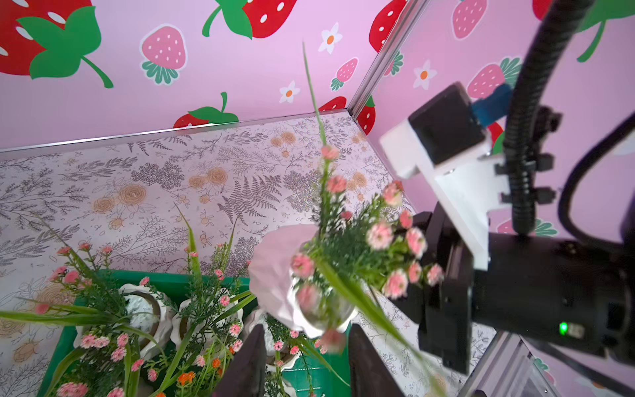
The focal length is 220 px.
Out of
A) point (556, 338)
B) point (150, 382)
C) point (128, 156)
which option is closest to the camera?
point (556, 338)

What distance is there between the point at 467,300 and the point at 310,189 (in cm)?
42.3

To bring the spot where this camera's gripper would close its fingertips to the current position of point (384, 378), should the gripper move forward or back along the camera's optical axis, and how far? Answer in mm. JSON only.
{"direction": "back", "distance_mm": 30}

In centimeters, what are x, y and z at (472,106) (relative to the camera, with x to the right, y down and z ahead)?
(7.9, -4.6, 10.8)

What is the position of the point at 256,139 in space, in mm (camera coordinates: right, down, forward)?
(-129, -150, 537)

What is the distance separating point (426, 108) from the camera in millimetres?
113

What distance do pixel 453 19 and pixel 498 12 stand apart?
0.286 feet

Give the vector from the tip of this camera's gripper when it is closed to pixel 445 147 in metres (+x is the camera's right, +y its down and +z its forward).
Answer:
(0.069, -0.078, 0.017)

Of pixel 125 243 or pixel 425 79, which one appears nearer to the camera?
pixel 125 243

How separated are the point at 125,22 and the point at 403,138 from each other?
1.424 feet

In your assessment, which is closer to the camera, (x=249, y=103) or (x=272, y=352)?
(x=272, y=352)

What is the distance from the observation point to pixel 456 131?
10.9 centimetres

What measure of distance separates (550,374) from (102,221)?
0.989m

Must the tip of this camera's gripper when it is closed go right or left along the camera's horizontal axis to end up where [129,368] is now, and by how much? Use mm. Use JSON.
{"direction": "left", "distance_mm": 160}

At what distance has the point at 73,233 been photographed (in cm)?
33.9

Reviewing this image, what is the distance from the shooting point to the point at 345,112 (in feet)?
2.342

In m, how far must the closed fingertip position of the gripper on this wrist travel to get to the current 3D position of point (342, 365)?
0.312

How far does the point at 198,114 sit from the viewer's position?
0.496 m

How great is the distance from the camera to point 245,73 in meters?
0.477

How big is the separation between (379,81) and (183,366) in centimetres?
77.6

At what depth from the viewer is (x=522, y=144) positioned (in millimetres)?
104

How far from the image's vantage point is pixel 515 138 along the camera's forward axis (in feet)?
0.339

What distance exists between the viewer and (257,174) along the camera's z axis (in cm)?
49.6

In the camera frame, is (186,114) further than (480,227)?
Yes

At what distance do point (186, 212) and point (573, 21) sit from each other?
0.464 metres

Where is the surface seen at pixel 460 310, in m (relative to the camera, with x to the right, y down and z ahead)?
(0.084, 0.054, 0.124)

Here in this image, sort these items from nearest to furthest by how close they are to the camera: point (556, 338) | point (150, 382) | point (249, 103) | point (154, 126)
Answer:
1. point (556, 338)
2. point (150, 382)
3. point (154, 126)
4. point (249, 103)
